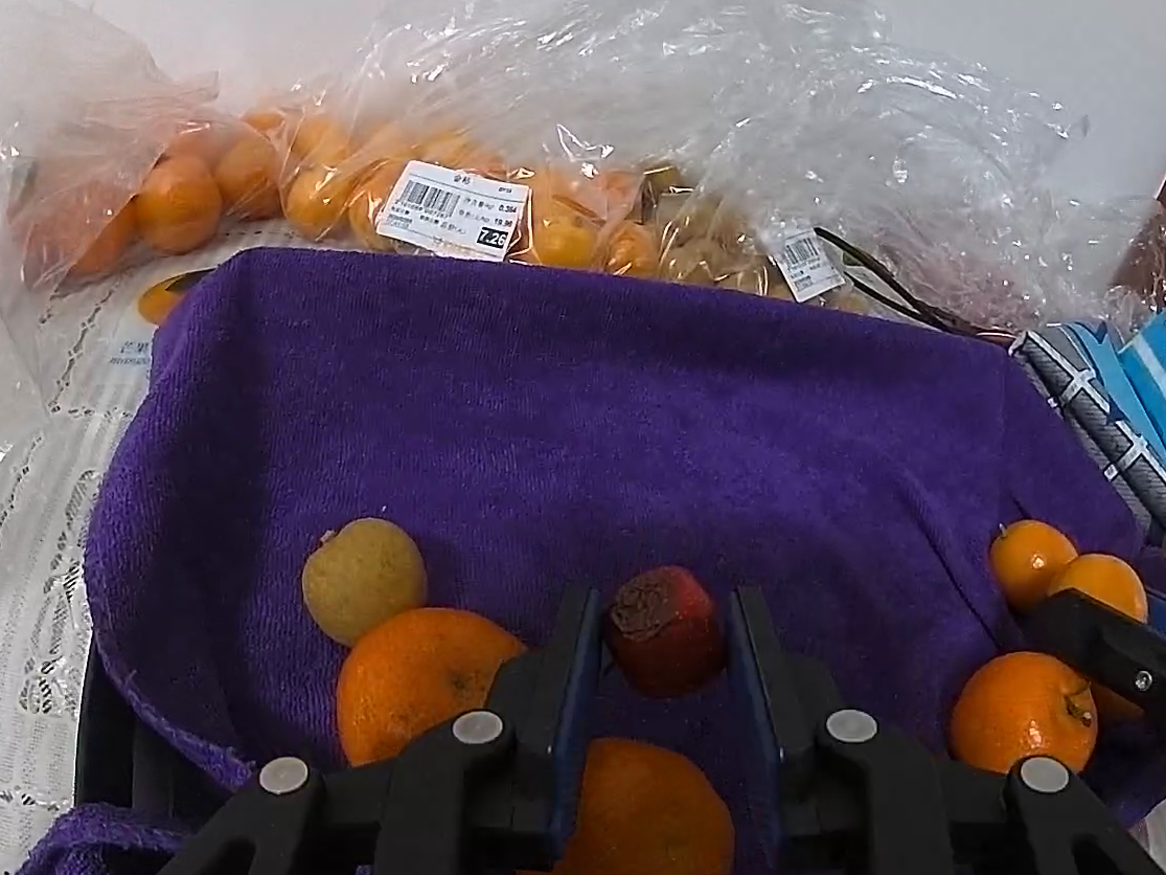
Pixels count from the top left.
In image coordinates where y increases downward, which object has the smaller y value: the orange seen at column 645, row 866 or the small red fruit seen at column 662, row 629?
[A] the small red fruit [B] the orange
A

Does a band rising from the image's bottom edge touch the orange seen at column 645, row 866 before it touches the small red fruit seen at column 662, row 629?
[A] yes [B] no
A

